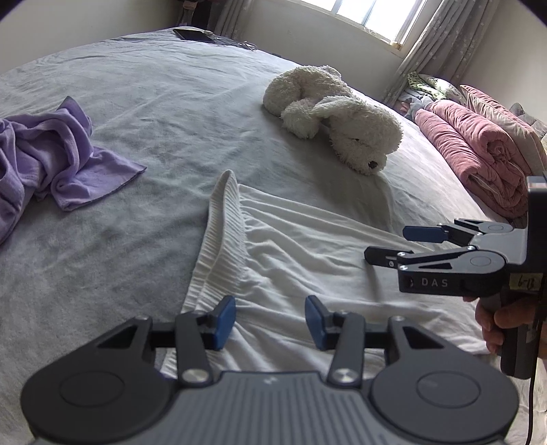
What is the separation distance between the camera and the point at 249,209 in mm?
239

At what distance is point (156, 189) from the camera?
8.34 inches

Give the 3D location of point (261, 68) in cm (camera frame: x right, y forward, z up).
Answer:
(-2.8, 72.2, 57.9)

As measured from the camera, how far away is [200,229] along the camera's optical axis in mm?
201

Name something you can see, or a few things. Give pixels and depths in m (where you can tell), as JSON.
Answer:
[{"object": "crumpled purple garment", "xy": [51, 154]}, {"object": "plush dog", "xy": [338, 120], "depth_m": 0.366}, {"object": "window", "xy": [372, 17]}, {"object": "grey bed", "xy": [164, 102], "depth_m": 0.335}]

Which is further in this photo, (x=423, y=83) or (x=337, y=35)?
(x=337, y=35)

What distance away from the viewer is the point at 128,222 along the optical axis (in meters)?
0.179

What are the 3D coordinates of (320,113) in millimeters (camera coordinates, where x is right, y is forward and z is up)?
(79, 358, 198)

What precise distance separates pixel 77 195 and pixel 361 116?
382mm

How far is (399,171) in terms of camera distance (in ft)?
1.629

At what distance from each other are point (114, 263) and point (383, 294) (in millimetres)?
234

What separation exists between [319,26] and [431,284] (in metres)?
2.492

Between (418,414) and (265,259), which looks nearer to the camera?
(418,414)

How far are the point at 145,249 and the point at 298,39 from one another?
8.078ft

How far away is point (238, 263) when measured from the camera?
7.52 inches

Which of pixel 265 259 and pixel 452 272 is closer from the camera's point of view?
pixel 452 272

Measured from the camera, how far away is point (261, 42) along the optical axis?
183.7cm

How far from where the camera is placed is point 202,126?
316mm
